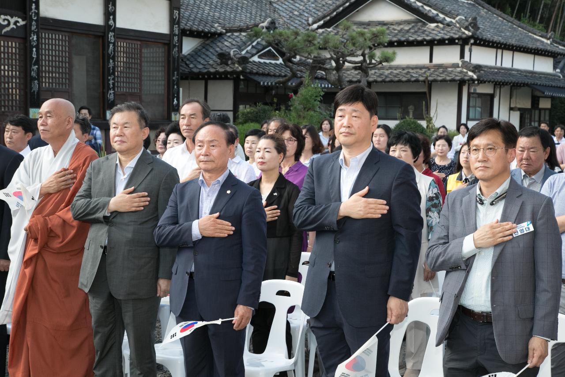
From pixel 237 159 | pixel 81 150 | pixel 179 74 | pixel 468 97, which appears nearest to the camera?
pixel 81 150

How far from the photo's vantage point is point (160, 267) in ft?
12.5

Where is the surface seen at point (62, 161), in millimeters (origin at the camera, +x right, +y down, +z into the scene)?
(-1603, -199, 4363)

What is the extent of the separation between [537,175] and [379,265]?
2.13 meters

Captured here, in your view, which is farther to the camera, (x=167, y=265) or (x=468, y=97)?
(x=468, y=97)

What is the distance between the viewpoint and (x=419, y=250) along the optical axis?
10.3 feet

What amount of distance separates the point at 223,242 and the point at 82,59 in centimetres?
1111

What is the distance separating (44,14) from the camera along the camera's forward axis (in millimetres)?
12227

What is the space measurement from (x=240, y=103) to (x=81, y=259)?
14.8 metres

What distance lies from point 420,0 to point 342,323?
21.5 m

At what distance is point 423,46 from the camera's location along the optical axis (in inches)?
879

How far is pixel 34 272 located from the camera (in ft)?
13.8

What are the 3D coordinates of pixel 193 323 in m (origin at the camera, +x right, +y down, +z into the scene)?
(-0.49, 0.75, 3.33)

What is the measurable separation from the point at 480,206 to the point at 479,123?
1.45 feet

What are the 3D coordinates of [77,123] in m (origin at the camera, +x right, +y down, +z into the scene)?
(-2.24, -0.71, 6.54)

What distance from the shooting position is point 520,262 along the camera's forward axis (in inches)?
111

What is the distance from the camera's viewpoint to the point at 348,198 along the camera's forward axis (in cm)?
323

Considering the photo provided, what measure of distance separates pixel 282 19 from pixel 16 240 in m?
22.5

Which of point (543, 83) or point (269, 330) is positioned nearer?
point (269, 330)

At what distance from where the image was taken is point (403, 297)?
10.2 ft

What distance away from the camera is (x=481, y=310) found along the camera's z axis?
292 centimetres

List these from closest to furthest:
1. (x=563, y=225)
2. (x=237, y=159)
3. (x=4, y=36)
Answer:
(x=563, y=225) → (x=237, y=159) → (x=4, y=36)
